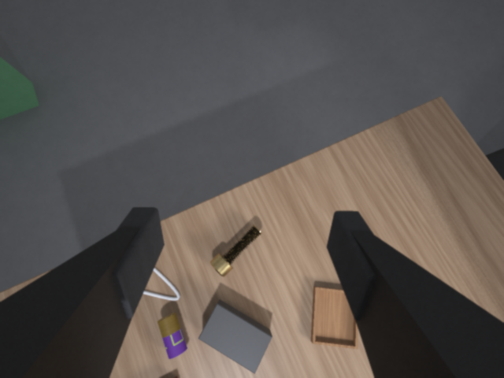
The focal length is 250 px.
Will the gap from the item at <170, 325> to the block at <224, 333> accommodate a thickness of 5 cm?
No
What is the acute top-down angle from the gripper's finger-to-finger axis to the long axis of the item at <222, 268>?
45 degrees
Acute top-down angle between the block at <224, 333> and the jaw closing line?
28 degrees
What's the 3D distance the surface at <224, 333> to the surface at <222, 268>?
8 cm
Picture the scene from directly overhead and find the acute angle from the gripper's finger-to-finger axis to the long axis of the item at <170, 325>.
66 degrees
